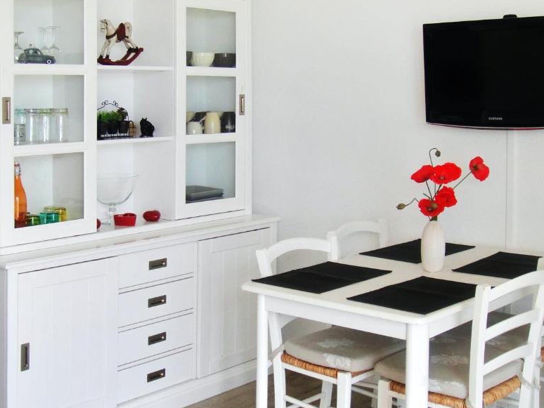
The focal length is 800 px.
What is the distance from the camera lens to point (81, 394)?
331 cm

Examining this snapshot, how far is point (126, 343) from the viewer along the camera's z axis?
3481 millimetres

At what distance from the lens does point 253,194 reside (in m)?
4.39

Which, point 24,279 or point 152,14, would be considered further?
point 152,14

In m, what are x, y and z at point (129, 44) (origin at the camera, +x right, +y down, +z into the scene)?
(-0.66, -0.74, 3.71)

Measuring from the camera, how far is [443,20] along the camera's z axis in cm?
358

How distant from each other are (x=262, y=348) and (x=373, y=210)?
1256mm

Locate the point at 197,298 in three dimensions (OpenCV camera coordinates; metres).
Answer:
(-0.35, 0.45, 3.78)

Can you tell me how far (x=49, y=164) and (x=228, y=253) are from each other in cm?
99

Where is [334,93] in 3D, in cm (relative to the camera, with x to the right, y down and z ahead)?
(31, -55, 400)

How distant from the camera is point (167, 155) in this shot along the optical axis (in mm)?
3861

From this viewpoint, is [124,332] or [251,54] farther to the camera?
[251,54]

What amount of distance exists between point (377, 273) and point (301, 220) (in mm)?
1215

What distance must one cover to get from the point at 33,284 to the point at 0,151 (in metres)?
0.53

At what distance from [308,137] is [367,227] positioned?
0.66 meters

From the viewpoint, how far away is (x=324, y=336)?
3043mm

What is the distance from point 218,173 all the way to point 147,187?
369mm

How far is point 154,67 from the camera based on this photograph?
12.2 ft

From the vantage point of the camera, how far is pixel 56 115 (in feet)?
10.9

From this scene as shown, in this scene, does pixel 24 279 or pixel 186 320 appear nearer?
pixel 24 279

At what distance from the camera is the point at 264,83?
4279 mm
